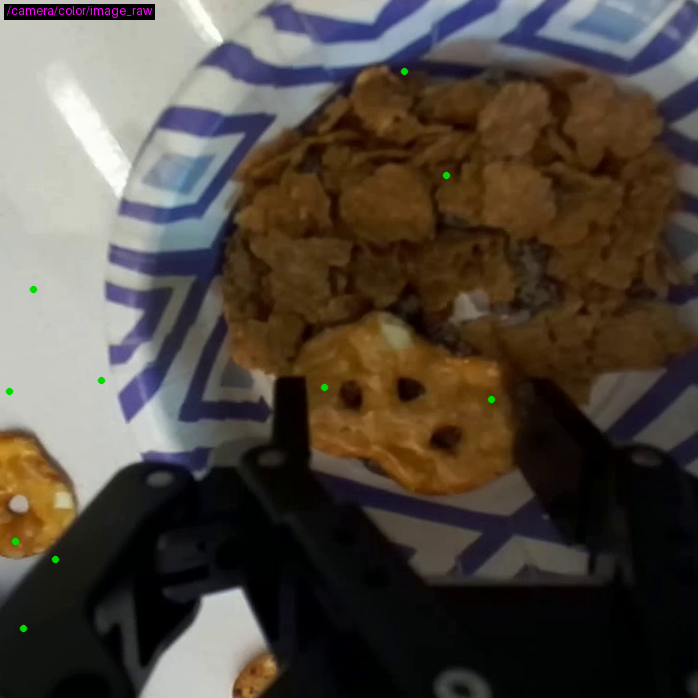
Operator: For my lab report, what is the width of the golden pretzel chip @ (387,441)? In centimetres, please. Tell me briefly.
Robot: A grasp on the golden pretzel chip @ (387,441) requires a jaw opening of about 3.4 centimeters.
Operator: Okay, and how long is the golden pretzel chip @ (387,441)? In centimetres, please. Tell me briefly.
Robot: A ruler laid along the golden pretzel chip @ (387,441) would read about 5.4 centimeters.
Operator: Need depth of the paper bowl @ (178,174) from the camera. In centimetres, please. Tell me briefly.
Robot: The distance from the camera to the paper bowl @ (178,174) is 14.5 centimeters.
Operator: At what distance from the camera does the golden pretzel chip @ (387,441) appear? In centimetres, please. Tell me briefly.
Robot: The distance between the lens and the golden pretzel chip @ (387,441) is 16.9 centimeters.
